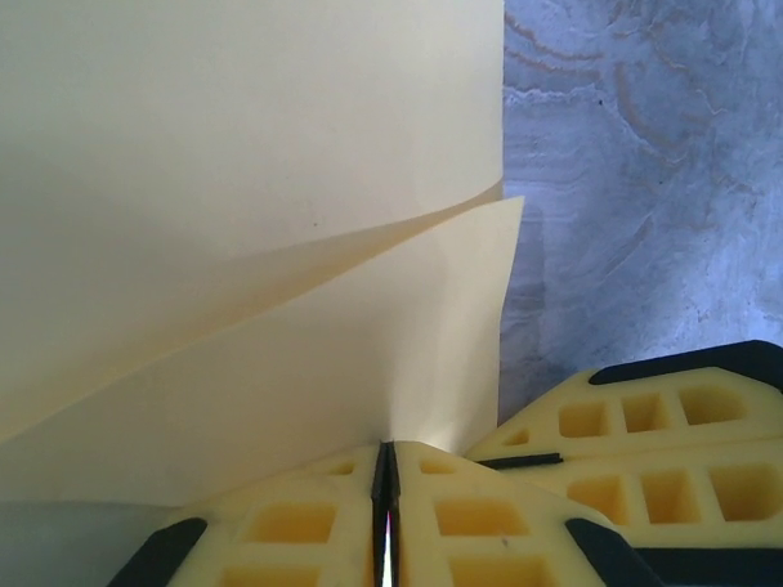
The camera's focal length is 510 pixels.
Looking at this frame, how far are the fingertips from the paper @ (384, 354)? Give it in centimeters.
2.4 centimeters.
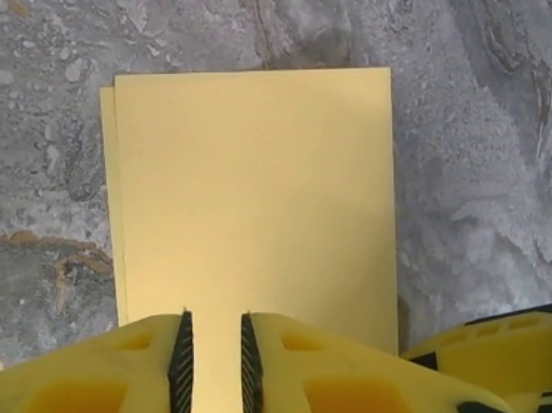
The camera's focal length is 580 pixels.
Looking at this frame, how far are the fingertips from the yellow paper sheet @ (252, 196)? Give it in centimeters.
6.0 centimeters.
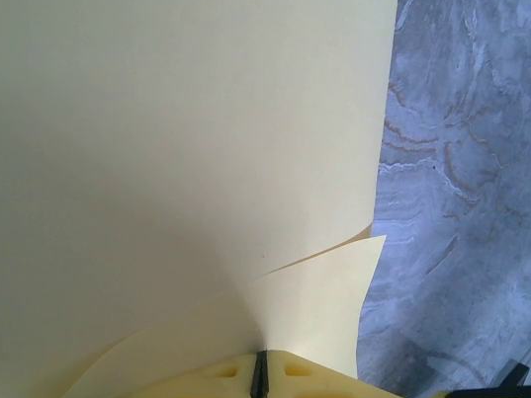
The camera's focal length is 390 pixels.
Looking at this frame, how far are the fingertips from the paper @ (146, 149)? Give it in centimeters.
6.1 centimeters.
